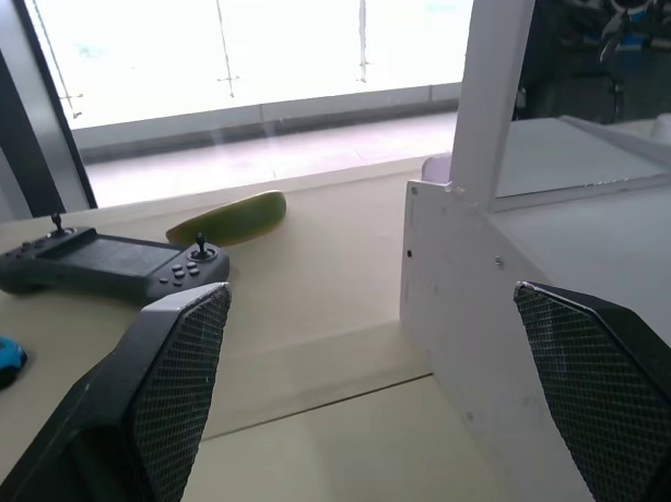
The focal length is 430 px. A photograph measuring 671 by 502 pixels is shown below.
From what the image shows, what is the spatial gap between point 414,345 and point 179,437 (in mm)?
267

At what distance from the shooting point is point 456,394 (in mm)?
266

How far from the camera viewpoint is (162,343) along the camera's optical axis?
0.068 meters

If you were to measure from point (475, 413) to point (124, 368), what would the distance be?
22.4cm

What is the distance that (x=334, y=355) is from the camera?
1.048 ft

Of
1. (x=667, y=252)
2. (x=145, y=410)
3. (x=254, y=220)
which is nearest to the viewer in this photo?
(x=145, y=410)

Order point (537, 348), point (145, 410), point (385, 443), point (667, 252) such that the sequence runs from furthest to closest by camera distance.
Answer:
point (385, 443), point (667, 252), point (537, 348), point (145, 410)

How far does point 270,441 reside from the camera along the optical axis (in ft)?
0.855

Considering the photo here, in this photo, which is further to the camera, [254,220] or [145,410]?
[254,220]

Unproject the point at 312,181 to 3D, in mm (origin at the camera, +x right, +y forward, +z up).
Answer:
(-32, 601, 97)

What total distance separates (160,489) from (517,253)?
0.164 metres

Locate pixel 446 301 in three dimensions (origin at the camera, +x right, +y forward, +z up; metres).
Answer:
(0.066, 0.258, -0.030)

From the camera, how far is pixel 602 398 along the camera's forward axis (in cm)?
7.1

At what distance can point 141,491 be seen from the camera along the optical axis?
6.0 cm

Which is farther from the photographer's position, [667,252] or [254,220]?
[254,220]

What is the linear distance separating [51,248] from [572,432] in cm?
44.7

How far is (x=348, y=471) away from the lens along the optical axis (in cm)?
24.0

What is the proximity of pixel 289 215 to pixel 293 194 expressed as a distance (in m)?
0.058

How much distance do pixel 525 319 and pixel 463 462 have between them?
0.573ft

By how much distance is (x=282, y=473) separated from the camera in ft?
0.794

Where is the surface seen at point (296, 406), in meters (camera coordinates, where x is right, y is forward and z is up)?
(-0.025, 0.282, -0.102)

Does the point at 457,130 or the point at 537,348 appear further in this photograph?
the point at 457,130

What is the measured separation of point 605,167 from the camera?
241mm
